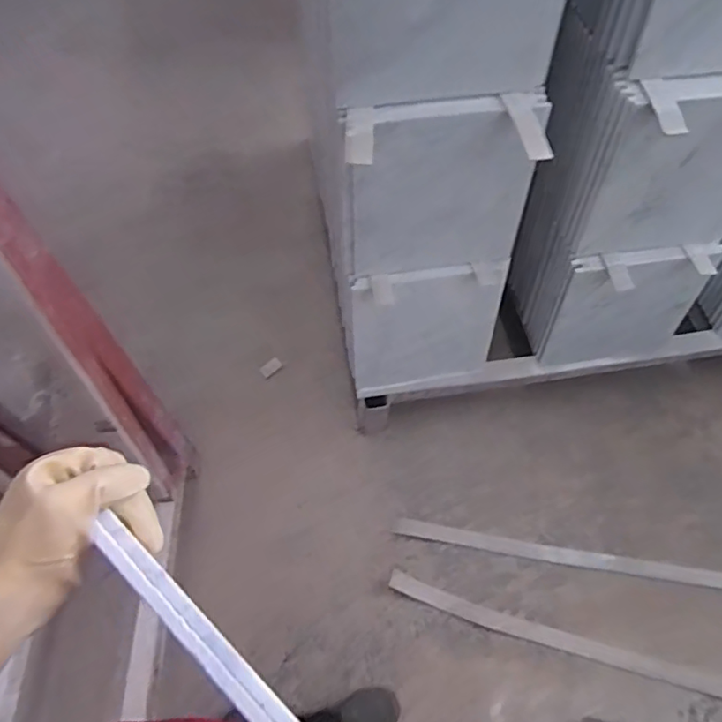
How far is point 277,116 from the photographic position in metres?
1.765

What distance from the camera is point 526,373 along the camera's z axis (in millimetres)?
1275

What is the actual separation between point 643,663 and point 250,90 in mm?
1912

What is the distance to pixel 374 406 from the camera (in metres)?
1.260

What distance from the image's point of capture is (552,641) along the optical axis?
1.147m

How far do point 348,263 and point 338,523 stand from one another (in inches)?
24.32

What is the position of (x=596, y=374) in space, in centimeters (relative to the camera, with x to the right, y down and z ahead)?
(57.4, 3.3, 134.3)

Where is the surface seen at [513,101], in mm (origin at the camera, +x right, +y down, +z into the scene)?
(231, -394, 835)

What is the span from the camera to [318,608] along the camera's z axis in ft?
3.915

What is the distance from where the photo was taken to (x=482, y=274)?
1.050 m

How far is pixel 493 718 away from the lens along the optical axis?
1099 millimetres

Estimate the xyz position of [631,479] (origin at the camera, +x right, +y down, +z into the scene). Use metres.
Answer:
(0.640, 0.281, 1.302)

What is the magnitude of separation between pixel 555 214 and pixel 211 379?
35.40 inches

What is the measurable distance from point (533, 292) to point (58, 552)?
1104mm

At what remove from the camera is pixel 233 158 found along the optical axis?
176.2 centimetres

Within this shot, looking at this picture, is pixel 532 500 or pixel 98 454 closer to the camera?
pixel 98 454

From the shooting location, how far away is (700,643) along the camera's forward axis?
114.7 cm

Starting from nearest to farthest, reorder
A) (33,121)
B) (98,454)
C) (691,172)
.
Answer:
1. (98,454)
2. (691,172)
3. (33,121)

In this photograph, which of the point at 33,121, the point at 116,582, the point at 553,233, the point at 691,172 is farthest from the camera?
the point at 33,121

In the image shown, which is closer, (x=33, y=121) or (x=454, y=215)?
(x=454, y=215)

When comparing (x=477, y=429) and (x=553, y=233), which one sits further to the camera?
(x=477, y=429)

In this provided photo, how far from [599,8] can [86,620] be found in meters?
1.539

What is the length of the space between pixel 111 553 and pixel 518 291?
1.126 meters
